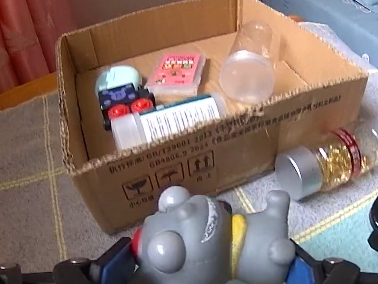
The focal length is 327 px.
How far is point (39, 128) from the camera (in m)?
0.335
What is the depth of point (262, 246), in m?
0.124
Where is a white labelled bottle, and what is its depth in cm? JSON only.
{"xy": [167, 124], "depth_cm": 22.3}
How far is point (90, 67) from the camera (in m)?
0.392
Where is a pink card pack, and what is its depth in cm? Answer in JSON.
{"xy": [177, 71], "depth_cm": 34.8}
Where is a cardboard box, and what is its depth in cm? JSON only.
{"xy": [167, 174], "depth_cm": 22.8}
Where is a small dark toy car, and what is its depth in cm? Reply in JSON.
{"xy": [123, 100], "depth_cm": 28.5}
